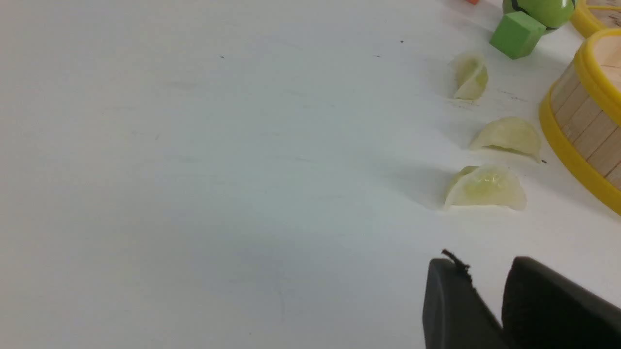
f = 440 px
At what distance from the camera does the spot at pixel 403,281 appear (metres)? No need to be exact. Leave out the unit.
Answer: 0.24
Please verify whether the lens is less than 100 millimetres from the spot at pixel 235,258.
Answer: no
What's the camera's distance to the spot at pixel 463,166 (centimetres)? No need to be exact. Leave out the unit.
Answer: 32
